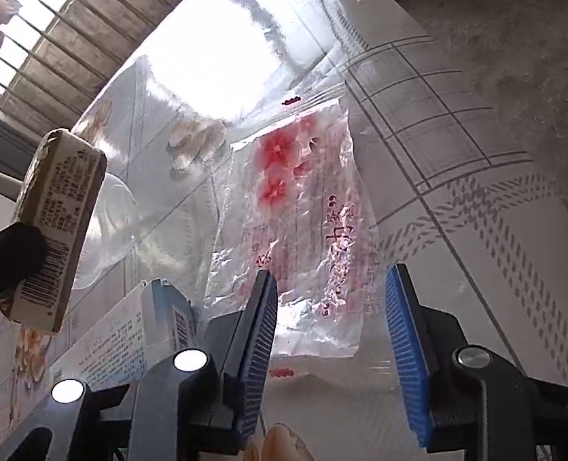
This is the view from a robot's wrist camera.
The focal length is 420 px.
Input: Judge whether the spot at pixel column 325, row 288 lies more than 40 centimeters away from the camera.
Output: no
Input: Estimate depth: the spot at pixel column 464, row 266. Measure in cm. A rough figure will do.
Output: Its depth is about 13 centimeters.
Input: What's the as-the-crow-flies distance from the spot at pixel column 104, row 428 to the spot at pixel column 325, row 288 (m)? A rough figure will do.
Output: Just about 0.11 meters.
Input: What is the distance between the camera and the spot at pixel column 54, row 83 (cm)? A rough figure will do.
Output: About 224 centimeters.
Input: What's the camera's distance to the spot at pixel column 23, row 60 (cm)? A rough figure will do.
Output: About 206 centimeters from the camera.
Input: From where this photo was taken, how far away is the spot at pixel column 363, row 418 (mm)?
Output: The depth is 135 millimeters.
